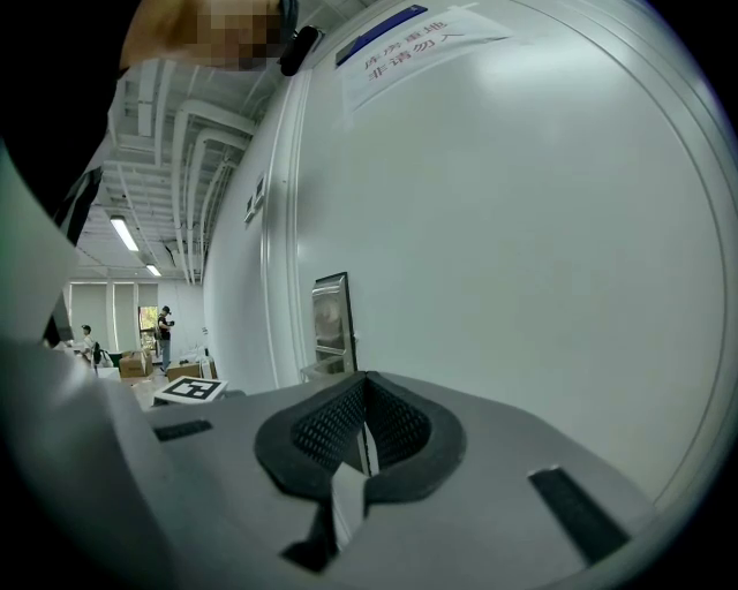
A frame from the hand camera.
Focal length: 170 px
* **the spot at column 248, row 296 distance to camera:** 52.9 cm.
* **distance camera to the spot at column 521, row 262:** 11.1 cm.
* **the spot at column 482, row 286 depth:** 13.1 cm.
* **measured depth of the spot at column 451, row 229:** 14.6 cm.
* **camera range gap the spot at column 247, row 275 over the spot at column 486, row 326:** 41.3 cm.
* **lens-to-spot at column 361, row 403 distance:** 9.2 cm.
